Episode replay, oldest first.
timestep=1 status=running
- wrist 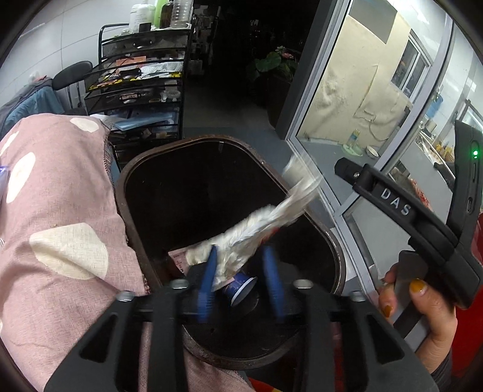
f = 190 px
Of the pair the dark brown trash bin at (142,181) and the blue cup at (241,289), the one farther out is the blue cup.
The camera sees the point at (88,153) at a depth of 18.6 centimeters.
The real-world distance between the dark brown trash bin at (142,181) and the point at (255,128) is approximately 155.2 centimeters.
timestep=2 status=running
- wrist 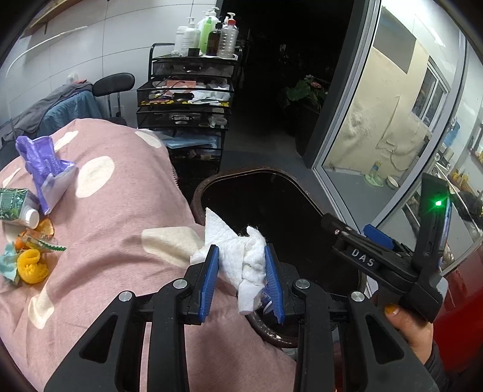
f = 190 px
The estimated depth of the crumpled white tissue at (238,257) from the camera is 11.8 centimeters.
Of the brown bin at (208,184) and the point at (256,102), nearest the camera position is the brown bin at (208,184).
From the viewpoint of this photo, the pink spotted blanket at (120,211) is 16.2 centimeters away.
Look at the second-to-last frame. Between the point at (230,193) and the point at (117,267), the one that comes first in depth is the point at (117,267).
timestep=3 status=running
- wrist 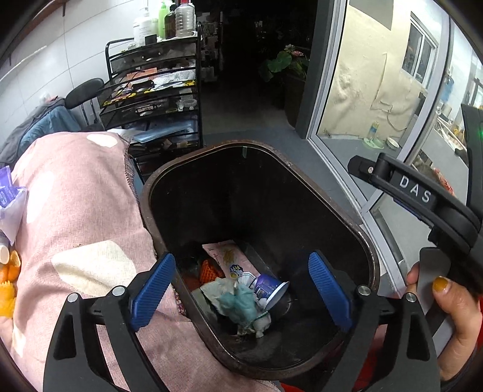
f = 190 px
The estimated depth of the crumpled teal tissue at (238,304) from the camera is 31.7 centimeters.
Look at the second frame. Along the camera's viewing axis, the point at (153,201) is 19.6 centimeters out.
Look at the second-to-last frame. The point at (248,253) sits 11.8 centimeters from the camera.
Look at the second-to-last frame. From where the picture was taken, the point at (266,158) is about 164.4 centimeters away.
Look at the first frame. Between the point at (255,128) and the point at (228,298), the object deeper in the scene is the point at (255,128).
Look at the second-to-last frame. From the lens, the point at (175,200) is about 24.6 centimeters away.
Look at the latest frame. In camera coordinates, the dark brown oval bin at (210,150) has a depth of 27.1 centimeters.
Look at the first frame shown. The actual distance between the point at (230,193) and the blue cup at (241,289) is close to 20.5 centimeters.
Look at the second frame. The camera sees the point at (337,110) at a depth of 117.0 centimeters.
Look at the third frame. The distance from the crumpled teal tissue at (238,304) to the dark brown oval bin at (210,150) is 28.1 centimeters.
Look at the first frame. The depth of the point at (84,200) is 14.1 centimeters.
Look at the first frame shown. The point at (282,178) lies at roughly 26.0 centimeters from the camera.
